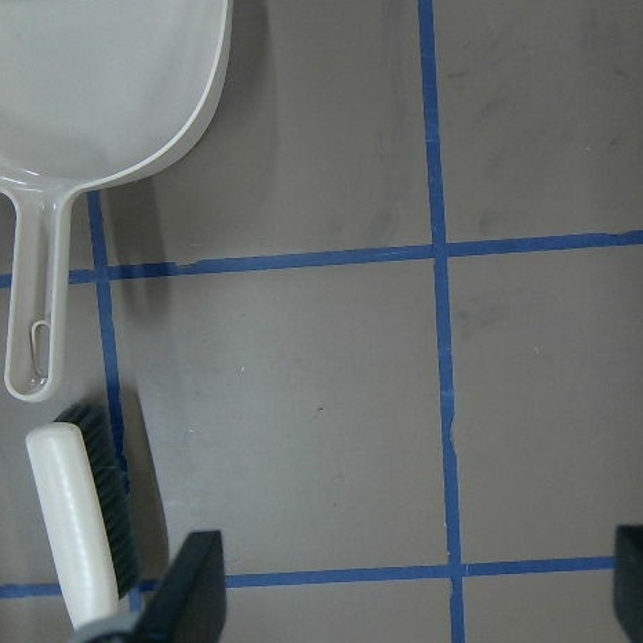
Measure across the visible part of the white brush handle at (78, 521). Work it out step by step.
Real span ≈ 3.6 cm
Edge pixels: (48, 529), (101, 516)
Span in the image = √((101 − 48)² + (529 − 516)²) = 55 px
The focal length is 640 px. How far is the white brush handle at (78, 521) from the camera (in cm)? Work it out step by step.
Distance = focal length × real span / span in the image = 640 × 3.6 / 55 = 41.9 cm
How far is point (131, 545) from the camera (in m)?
0.47
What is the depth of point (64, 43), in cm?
44.1
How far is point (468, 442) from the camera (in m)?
0.47
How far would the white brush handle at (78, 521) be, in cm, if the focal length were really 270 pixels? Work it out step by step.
Distance = focal length × real span / span in the image = 270 × 3.6 / 55 = 17.7 cm
